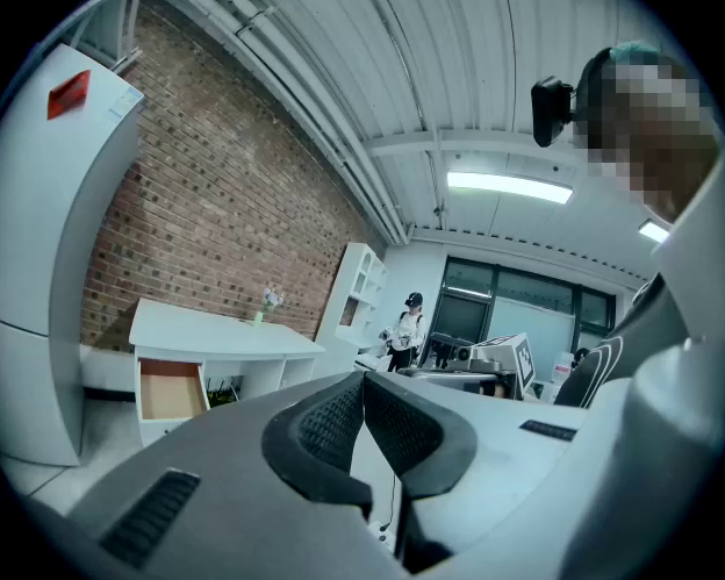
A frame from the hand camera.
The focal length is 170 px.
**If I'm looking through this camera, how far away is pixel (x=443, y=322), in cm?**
312 cm.

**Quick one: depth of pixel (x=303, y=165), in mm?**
1520 mm.

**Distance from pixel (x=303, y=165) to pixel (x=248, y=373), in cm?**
207 cm.

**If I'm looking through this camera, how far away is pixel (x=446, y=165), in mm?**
1754 mm.

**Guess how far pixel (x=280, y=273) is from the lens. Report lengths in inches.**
65 in.

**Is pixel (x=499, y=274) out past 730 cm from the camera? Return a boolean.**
False

